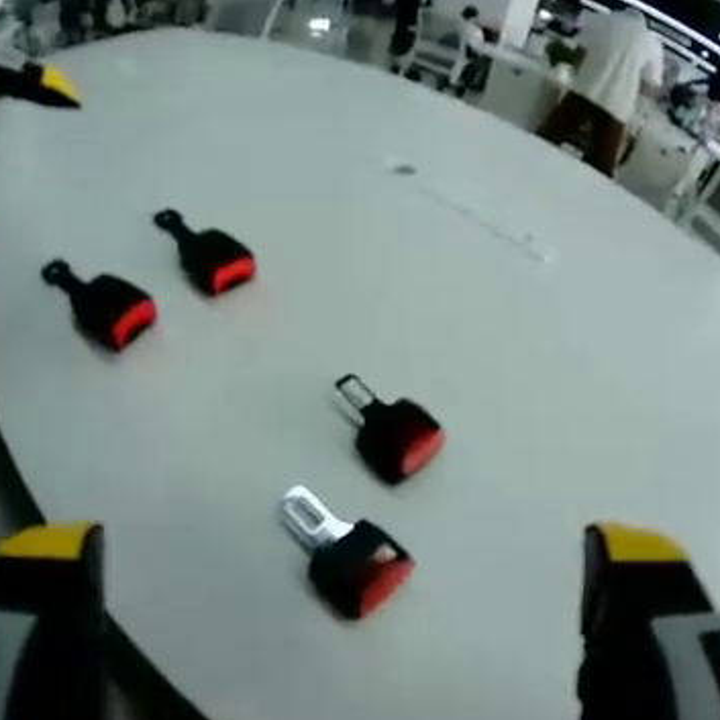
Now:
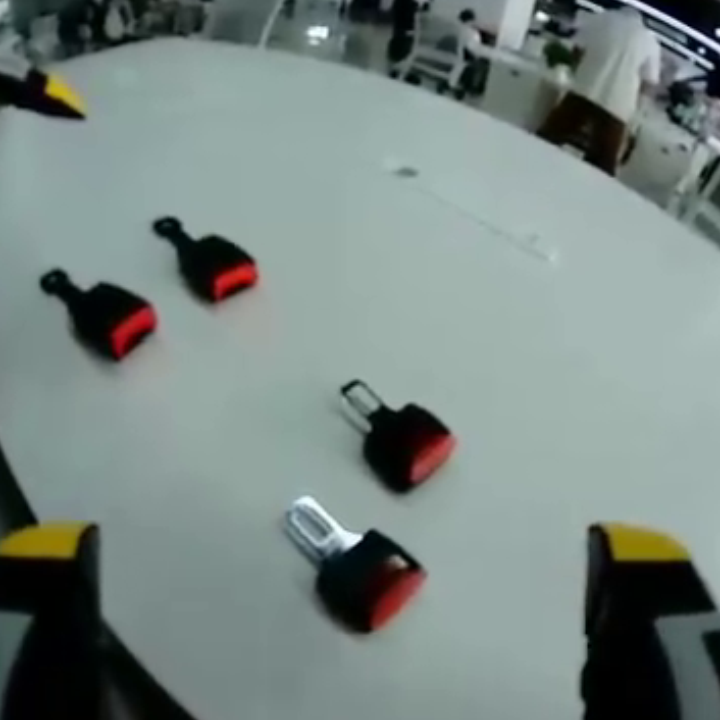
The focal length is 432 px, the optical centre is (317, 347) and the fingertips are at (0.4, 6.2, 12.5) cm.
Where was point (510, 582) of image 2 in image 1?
[498, 574]
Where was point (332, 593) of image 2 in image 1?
[323, 580]
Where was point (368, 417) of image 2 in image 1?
[361, 410]
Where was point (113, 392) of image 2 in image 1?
[113, 383]
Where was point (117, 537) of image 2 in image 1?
[120, 534]
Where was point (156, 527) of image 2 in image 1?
[155, 517]
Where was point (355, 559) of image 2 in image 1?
[347, 548]
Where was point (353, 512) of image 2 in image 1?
[346, 503]
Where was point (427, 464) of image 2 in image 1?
[418, 457]
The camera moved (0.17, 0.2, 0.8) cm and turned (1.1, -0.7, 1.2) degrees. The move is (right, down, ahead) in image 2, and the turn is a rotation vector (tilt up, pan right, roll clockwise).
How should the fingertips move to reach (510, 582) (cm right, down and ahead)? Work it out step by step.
Same point in image 1: (498, 574)
Lens distortion: too large to triangulate
Depth by eye ≈ 23.1 cm
Right of the camera ≈ 12.6 cm
Down from the camera ≈ 15.3 cm
Offset = (right, down, depth) − fingertips = (12.6, 15.3, 23.1) − (0.4, 6.2, 12.5) = (12.2, 9.1, 10.6) cm
Between the fingers? no
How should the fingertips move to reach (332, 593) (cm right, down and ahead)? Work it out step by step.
Same point in image 1: (323, 580)
Lens distortion: too large to triangulate
Depth by eye ≈ 21.3 cm
Right of the camera ≈ 0.8 cm
Down from the camera ≈ 13.7 cm
Offset = (right, down, depth) − fingertips = (0.8, 13.7, 21.3) − (0.4, 6.2, 12.5) = (0.4, 7.5, 8.8) cm
Between the fingers? no
